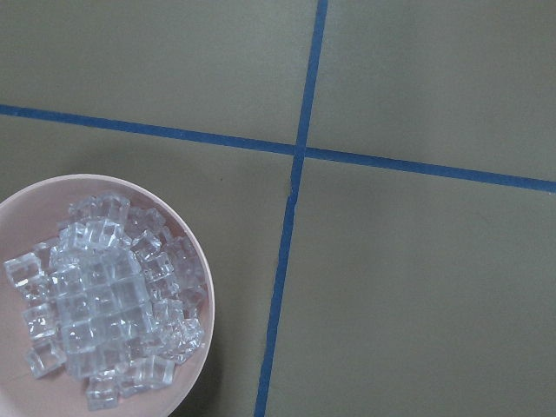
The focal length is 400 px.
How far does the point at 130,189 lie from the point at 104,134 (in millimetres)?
130

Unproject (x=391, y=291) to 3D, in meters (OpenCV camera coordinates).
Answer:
(0.107, 0.081, 0.385)

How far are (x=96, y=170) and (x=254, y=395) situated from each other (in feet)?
0.884

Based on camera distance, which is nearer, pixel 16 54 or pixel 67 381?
pixel 67 381

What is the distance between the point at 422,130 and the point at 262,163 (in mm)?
160

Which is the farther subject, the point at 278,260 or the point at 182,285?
the point at 278,260

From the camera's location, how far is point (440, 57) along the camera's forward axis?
1.301 ft

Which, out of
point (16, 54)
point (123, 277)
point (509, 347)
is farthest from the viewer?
point (16, 54)

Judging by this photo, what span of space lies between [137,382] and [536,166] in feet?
1.359

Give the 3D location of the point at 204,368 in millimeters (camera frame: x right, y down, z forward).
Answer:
(-72, 155, 386)

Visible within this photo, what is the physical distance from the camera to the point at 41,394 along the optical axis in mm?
334

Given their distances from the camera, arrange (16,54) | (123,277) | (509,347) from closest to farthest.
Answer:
(123,277)
(509,347)
(16,54)

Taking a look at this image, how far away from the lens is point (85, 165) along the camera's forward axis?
40.3cm

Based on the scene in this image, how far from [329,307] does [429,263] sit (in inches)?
4.11

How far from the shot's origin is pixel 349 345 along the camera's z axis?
383 mm

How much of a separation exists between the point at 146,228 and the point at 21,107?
0.201 m

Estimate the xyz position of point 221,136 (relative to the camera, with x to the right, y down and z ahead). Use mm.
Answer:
(-57, -70, 399)

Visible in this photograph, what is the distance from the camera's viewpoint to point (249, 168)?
0.397 meters

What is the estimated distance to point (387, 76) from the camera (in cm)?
39.7

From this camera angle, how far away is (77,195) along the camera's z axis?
33.1 cm

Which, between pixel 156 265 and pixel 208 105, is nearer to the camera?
pixel 156 265

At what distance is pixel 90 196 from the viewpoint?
0.337 m

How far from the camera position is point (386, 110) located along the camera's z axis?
0.395 metres
